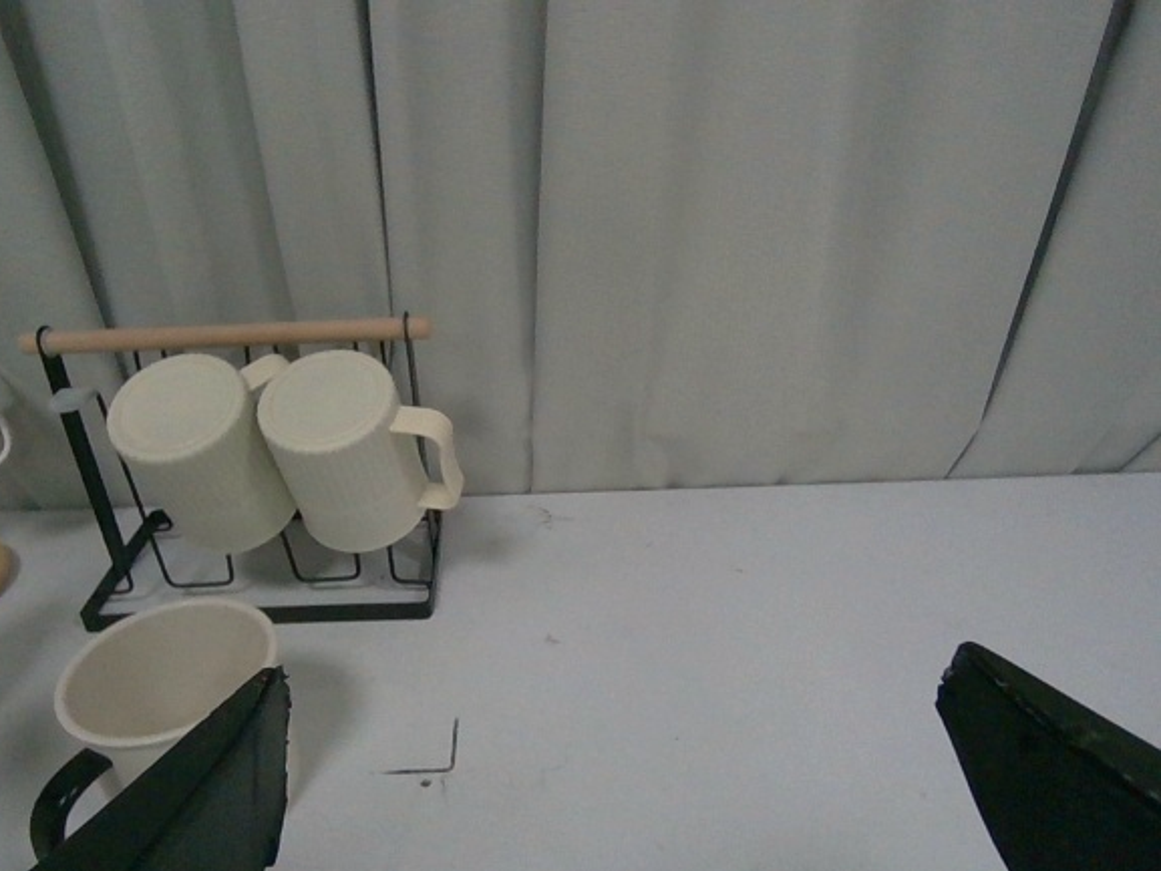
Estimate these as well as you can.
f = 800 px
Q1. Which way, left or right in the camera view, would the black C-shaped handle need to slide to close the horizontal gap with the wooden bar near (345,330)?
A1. right

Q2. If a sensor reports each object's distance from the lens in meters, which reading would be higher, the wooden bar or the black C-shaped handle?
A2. the wooden bar

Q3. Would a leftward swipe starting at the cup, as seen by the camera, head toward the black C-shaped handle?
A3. yes

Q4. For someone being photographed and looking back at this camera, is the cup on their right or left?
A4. right

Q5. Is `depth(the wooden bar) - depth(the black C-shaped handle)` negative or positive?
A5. positive

